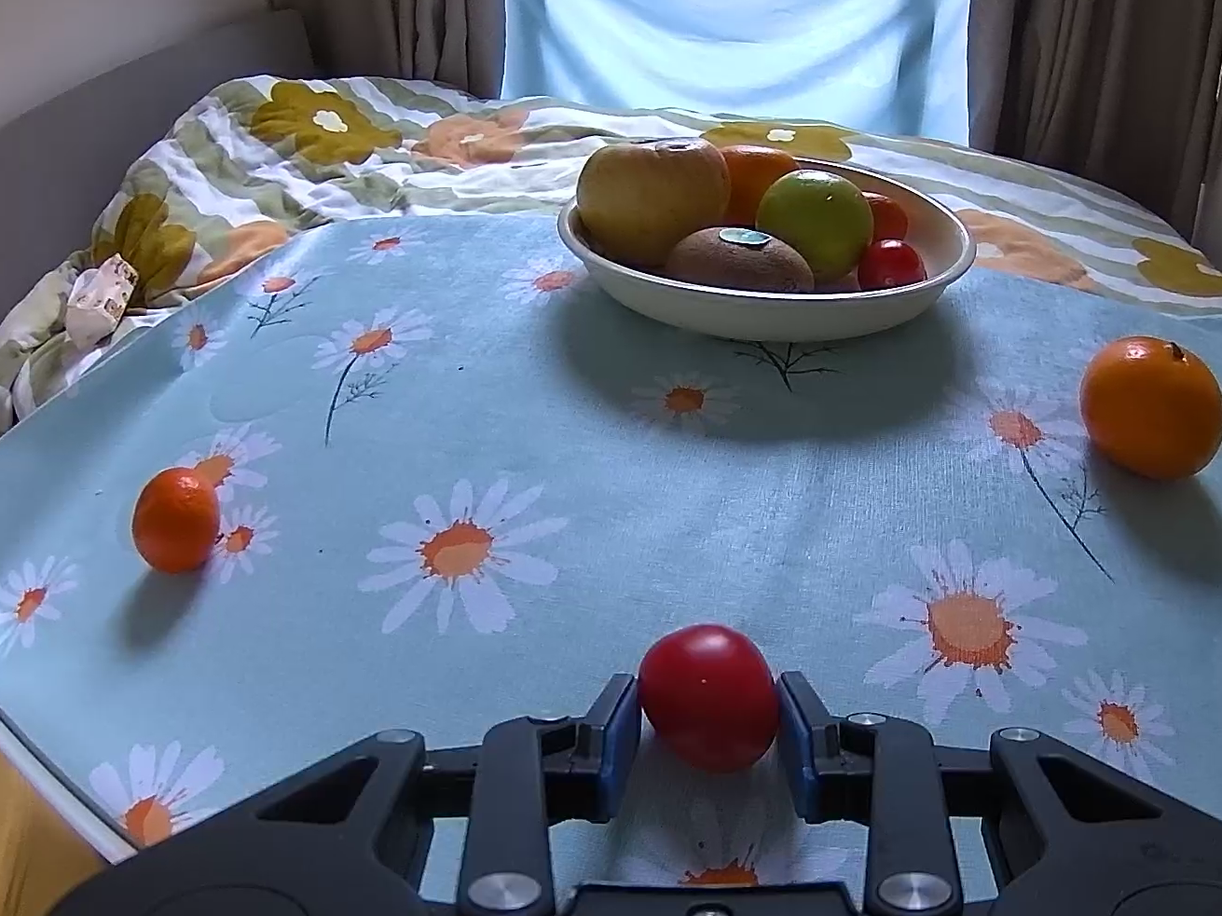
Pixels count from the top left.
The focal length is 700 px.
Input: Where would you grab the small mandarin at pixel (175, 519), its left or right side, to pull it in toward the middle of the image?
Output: Right.
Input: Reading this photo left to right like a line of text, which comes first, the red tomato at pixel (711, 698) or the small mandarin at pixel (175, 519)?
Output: The small mandarin.
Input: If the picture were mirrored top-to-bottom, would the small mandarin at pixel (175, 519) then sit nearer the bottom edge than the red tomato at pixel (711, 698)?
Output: Yes.
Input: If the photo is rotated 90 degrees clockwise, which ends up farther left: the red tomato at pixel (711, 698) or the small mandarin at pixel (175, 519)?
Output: The red tomato.
